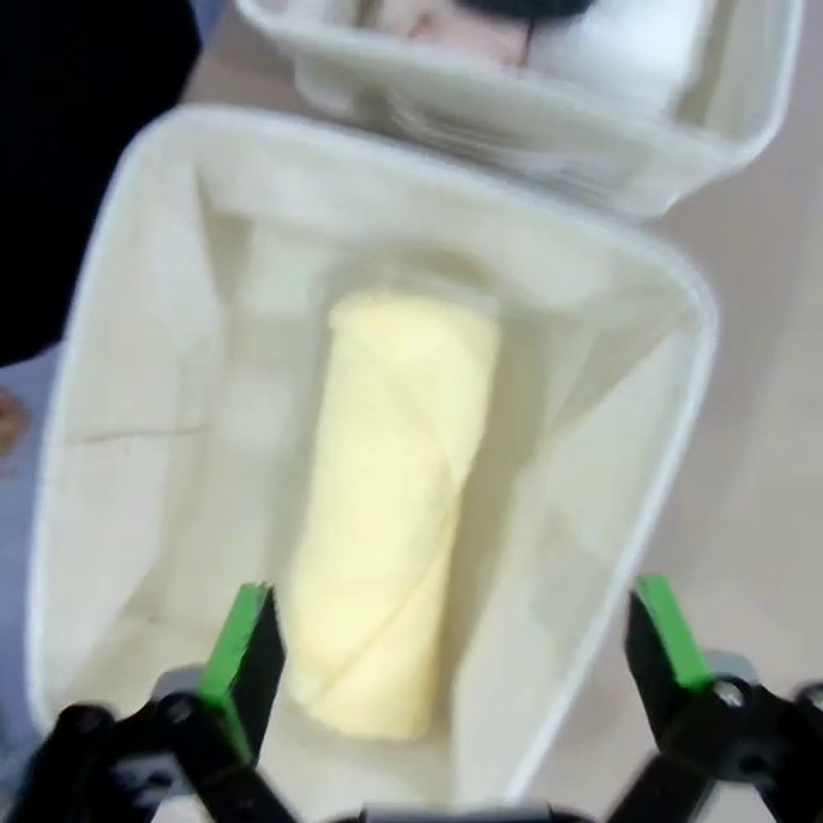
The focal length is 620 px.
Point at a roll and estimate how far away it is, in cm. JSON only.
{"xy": [384, 515], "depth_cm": 27.1}
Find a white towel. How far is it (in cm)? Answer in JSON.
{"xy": [635, 43], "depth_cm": 22.4}
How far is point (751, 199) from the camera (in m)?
0.313
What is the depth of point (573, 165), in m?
0.264
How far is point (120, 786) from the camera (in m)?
0.083
